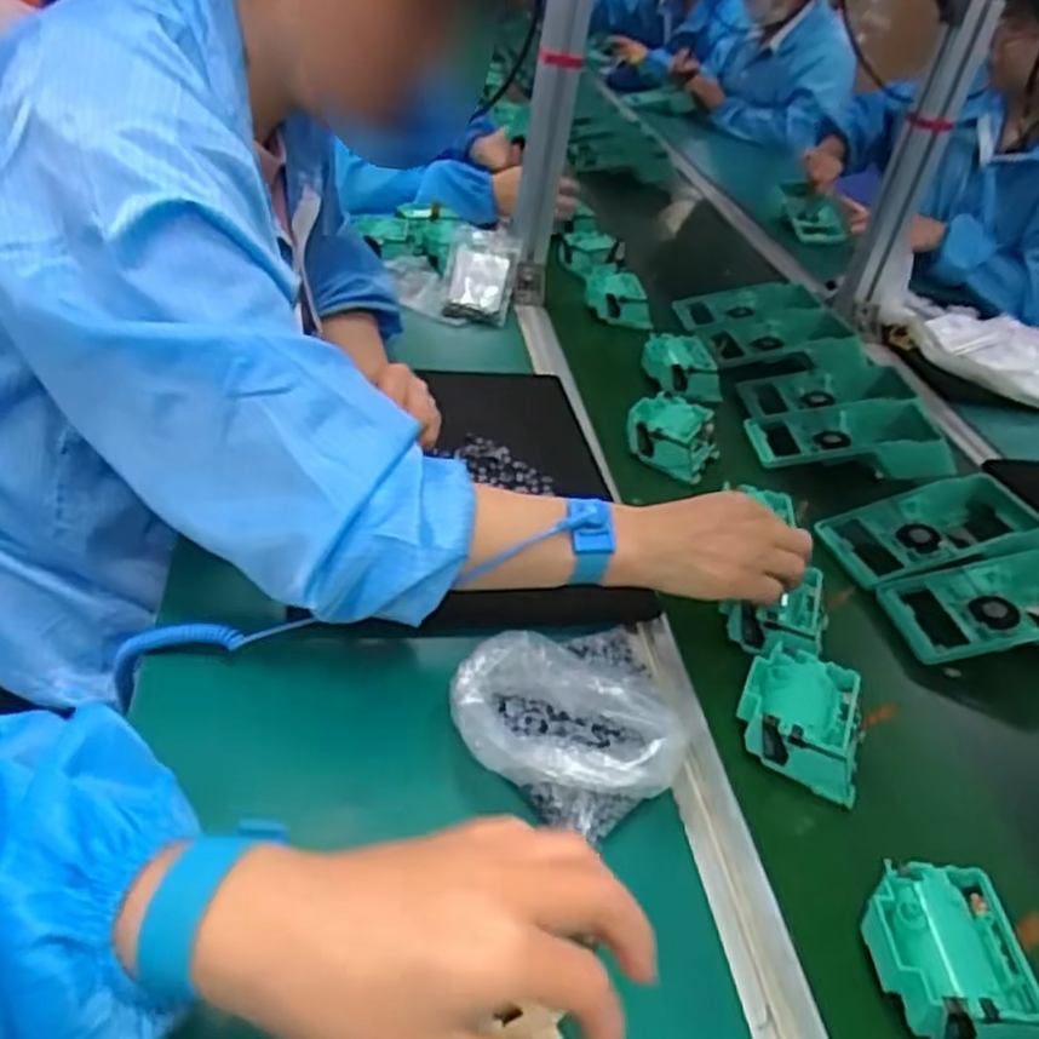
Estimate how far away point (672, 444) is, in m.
0.799
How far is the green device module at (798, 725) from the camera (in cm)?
54.8
